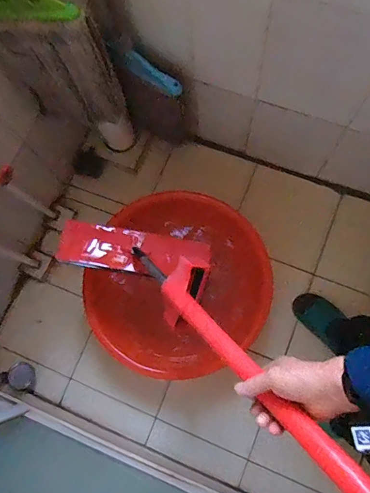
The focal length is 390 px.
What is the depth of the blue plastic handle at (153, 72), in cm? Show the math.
Edge pixels: (125, 55), (181, 95)
True size ≈ 16.7 cm
Apparent size = √((181 − 125)² + (95 − 55)²) = 69 px
Distance = focal length × true size / apparent size = 390 × 16.7 / 69 = 94.4 cm
